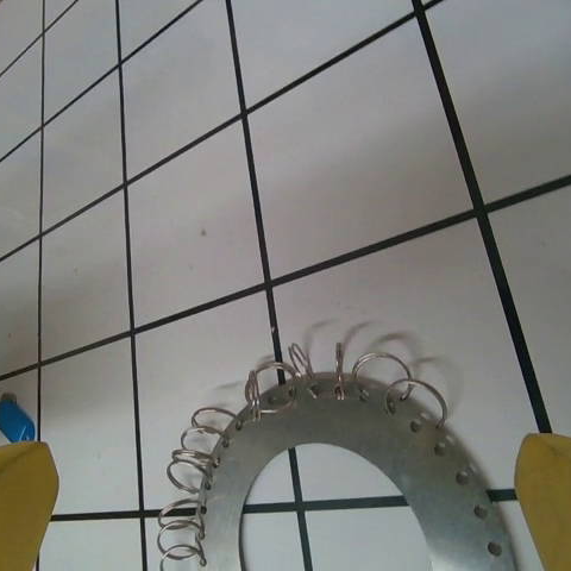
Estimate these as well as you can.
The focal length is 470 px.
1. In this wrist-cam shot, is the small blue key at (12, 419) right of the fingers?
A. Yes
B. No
B
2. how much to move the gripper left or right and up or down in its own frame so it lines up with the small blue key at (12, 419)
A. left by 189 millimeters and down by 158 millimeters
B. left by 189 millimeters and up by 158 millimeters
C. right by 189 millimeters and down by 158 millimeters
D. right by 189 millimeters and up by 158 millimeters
A
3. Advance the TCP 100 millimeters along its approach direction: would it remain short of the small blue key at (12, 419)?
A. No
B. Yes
B
